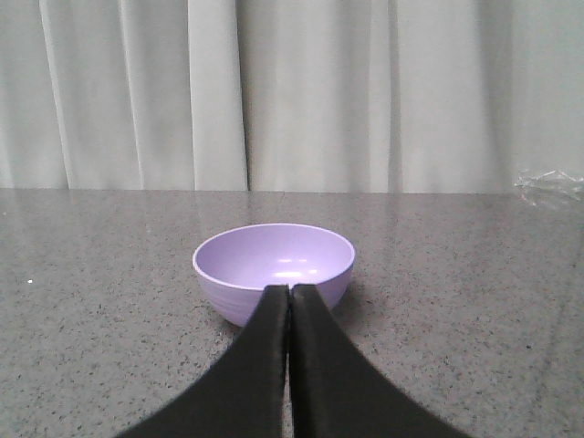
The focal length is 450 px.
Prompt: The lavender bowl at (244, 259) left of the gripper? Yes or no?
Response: yes

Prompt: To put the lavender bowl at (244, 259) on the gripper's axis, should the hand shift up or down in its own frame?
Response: down

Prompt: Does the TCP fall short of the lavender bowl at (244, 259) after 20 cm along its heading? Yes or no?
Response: yes

